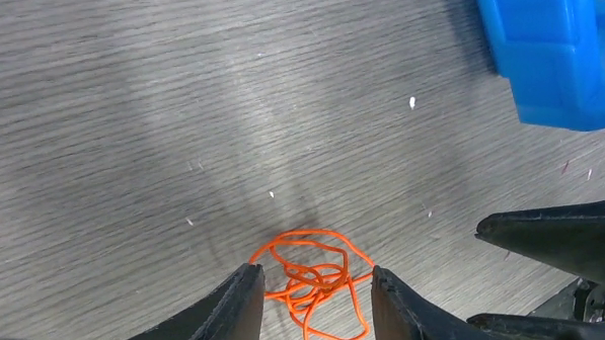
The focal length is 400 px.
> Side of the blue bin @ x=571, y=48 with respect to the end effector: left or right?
right
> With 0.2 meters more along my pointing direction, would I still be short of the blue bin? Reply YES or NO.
NO
